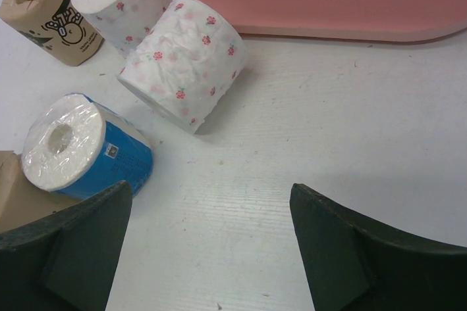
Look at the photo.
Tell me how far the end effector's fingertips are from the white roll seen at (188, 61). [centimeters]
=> 18.3 cm
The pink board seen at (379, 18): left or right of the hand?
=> right
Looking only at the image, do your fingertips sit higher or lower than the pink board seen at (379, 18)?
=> lower
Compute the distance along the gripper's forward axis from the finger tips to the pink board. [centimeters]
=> 22.4 cm
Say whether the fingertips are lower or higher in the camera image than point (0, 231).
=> higher
